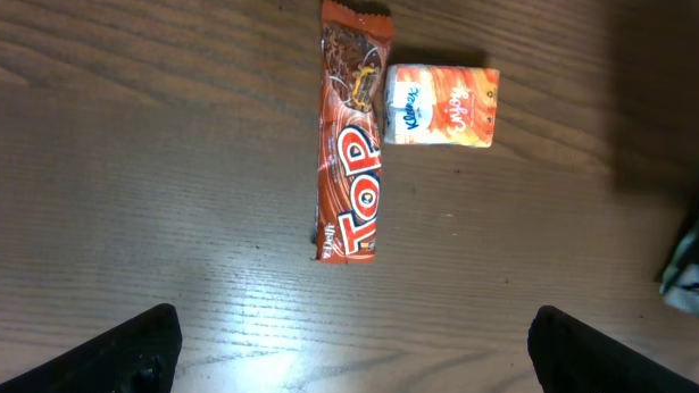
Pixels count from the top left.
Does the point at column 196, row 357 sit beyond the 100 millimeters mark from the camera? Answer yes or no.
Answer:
yes
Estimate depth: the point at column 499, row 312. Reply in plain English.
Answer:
I'd estimate 330 millimeters.
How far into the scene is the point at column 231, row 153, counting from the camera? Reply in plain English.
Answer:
It's about 255 millimeters away.
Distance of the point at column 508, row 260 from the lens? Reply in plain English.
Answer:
318 millimeters from the camera.
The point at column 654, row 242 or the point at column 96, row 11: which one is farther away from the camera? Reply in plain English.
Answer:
The point at column 654, row 242 is deeper.
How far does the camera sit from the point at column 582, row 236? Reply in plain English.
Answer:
About 327 millimeters from the camera.
